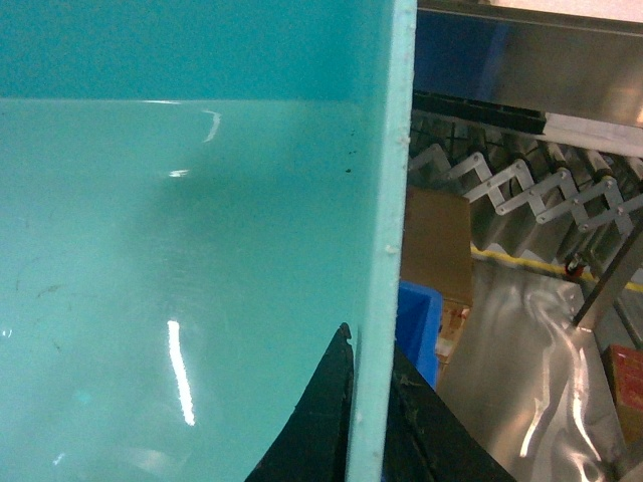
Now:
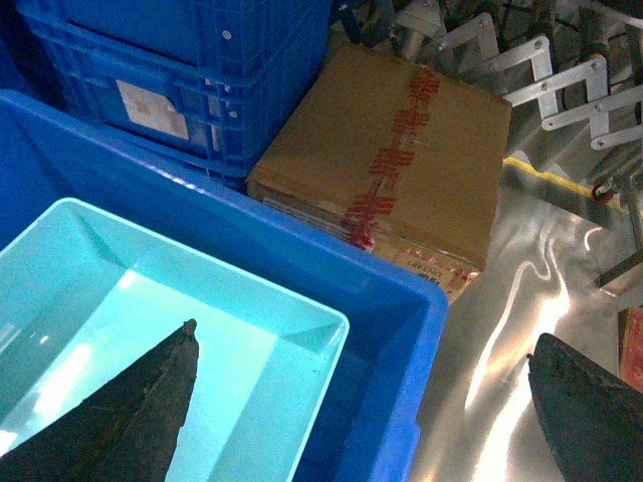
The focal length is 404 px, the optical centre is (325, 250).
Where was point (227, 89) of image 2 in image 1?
hidden
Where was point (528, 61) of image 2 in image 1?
[473, 170]
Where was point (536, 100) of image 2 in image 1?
[486, 195]
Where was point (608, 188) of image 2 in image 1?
[576, 263]
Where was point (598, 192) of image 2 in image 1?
[570, 268]
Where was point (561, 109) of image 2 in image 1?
[507, 199]
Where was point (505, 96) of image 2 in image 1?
[464, 195]
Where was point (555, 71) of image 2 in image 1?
[493, 173]
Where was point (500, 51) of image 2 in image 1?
[452, 166]
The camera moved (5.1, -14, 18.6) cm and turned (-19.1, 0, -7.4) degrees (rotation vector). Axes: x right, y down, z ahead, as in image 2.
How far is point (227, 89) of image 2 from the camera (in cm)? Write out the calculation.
Same point in image 1: hidden, so can't triangulate
Depth by eye ≈ 50.0 cm
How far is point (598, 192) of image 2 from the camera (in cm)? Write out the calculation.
Same point in image 1: (570, 268)
Lens distortion: small
Without the rotation = (570, 268) rotated by (19.1, 0, 7.4) degrees = (581, 164)
Disparity in y = 164 - 192 = -28 px
Pixels from centre = 164 - 250 = -86 px
Depth = (focal length · move down - pixels from centre · move ahead) / disparity = (404 · (-14) - (-86) · 18.6) / (-28) = (-5656 - (-1599.6)) / (-28) = -4056.4 / (-28) = 144.9 cm
